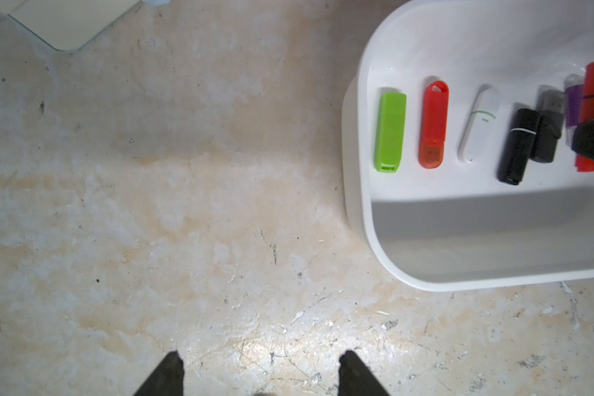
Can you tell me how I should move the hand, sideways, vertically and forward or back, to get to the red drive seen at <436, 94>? right by 0.132 meters, up by 0.066 meters, forward by 0.169 meters
